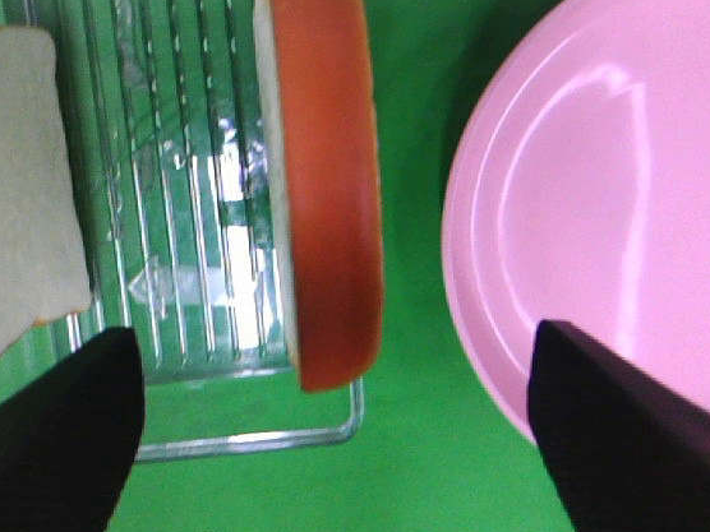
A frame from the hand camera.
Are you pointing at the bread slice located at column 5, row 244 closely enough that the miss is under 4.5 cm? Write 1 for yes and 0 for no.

0

